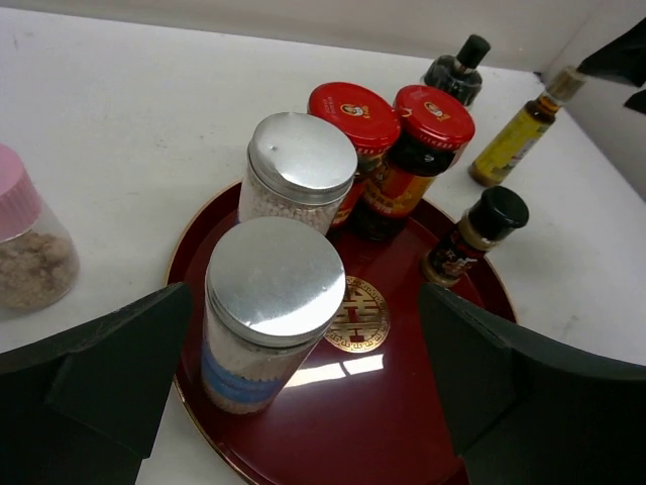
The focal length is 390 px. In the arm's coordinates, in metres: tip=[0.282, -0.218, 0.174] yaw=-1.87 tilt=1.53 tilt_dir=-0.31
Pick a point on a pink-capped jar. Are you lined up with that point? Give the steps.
Pink-capped jar: pixel (38, 258)
Where the gripper would land if it went straight down: (297, 303)
Offset right in the picture ≈ -0.139 m
Offset up in the picture ≈ 0.065 m
Picture right, in the arm's axes = (cos(yaw), sin(yaw)) = (cos(-1.87), sin(-1.87)) = (-0.295, -0.956)
Picture up, in the arm's axes = (-sin(yaw), cos(yaw)) = (0.956, -0.295)
Move = offset right · picture right + offset up · picture up = -0.139 · (-0.295, -0.956) + 0.065 · (0.956, -0.295) = (0.103, 0.114) m
New position = tip + move = (0.282, -0.218) + (0.103, 0.114) = (0.385, -0.104) m
Distance to move = √(0.103² + 0.114²) = 0.154 m
Lined up (within 0.02 m)? 0.154 ≥ 0.02, so no
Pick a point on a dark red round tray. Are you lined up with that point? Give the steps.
Dark red round tray: pixel (357, 419)
Where the gripper would land if it went straight down: (297, 303)
Offset right in the picture ≈ 0.087 m
Offset up in the picture ≈ -0.004 m
Picture right, in the arm's axes = (cos(yaw), sin(yaw)) = (cos(-1.87), sin(-1.87)) = (-0.295, -0.956)
Picture up, in the arm's axes = (-sin(yaw), cos(yaw)) = (0.956, -0.295)
Move = offset right · picture right + offset up · picture up = 0.087 · (-0.295, -0.956) + (-0.004) · (0.956, -0.295) = (-0.029, -0.082) m
New position = tip + move = (0.282, -0.218) + (-0.029, -0.082) = (0.253, -0.300) m
Distance to move = √((-0.029)² + (-0.082)²) = 0.087 m
Lined up (within 0.02 m)? 0.087 ≥ 0.02, so no
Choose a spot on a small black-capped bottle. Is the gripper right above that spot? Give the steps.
Small black-capped bottle: pixel (454, 75)
Where the gripper would land if it went straight down: (297, 303)
Offset right in the picture ≈ 0.164 m
Offset up in the picture ≈ 0.302 m
Picture right, in the arm's axes = (cos(yaw), sin(yaw)) = (cos(-1.87), sin(-1.87)) = (-0.295, -0.956)
Picture up, in the arm's axes = (-sin(yaw), cos(yaw)) = (0.956, -0.295)
Move = offset right · picture right + offset up · picture up = 0.164 · (-0.295, -0.956) + 0.302 · (0.956, -0.295) = (0.240, -0.246) m
New position = tip + move = (0.282, -0.218) + (0.240, -0.246) = (0.522, -0.464) m
Distance to move = √(0.240² + (-0.246)²) = 0.344 m
Lined up (within 0.02 m)? 0.344 ≥ 0.02, so no
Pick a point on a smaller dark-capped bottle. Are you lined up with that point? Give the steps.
Smaller dark-capped bottle: pixel (501, 212)
Where the gripper would land if it went straight down: (297, 303)
Offset right in the picture ≈ 0.166 m
Offset up in the picture ≈ 0.123 m
Picture right, in the arm's axes = (cos(yaw), sin(yaw)) = (cos(-1.87), sin(-1.87)) = (-0.295, -0.956)
Picture up, in the arm's axes = (-sin(yaw), cos(yaw)) = (0.956, -0.295)
Move = offset right · picture right + offset up · picture up = 0.166 · (-0.295, -0.956) + 0.123 · (0.956, -0.295) = (0.069, -0.195) m
New position = tip + move = (0.282, -0.218) + (0.069, -0.195) = (0.351, -0.413) m
Distance to move = √(0.069² + (-0.195)²) = 0.207 m
Lined up (within 0.02 m)? 0.207 ≥ 0.02, so no
